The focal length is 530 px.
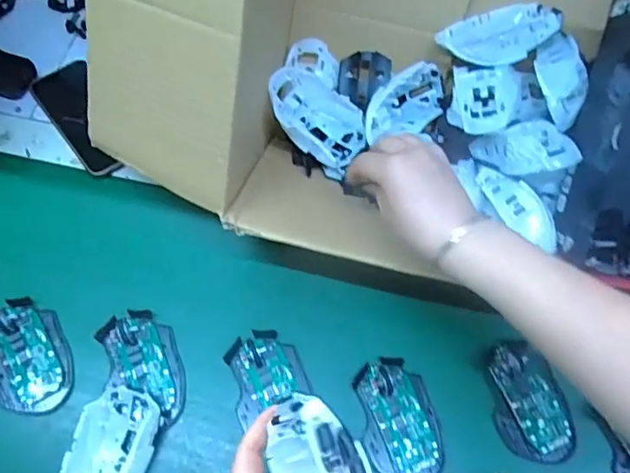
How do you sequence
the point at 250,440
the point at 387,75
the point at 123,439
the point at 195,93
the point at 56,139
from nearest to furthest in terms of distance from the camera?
the point at 250,440 < the point at 195,93 < the point at 123,439 < the point at 387,75 < the point at 56,139

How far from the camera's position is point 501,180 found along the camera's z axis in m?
0.481

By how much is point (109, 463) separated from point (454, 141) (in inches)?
18.22

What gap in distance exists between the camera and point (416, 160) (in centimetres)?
40.5

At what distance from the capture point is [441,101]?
22.56 inches

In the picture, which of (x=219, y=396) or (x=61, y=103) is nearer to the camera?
(x=219, y=396)

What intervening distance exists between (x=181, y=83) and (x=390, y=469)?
38.9 centimetres

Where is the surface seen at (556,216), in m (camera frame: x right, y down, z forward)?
(0.229, -0.019, 0.504)

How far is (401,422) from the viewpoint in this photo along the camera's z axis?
50.4 cm

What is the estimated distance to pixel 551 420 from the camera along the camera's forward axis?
511mm

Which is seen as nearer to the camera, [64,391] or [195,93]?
[195,93]

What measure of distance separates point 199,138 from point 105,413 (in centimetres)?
26.5

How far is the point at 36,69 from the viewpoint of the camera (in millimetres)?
655

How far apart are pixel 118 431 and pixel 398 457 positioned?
0.260 meters

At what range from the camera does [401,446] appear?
0.498 meters

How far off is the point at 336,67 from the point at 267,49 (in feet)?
0.251

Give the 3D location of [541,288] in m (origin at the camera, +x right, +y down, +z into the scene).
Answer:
(0.145, 0.033, 0.341)

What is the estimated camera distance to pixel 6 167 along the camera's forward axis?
1.987 ft

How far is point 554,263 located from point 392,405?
0.230m

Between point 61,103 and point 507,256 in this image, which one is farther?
point 61,103

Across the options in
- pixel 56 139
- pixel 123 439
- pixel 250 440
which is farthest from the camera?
pixel 56 139

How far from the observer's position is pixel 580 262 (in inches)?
18.72

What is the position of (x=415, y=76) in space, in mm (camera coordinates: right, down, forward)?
(103, -164, 545)
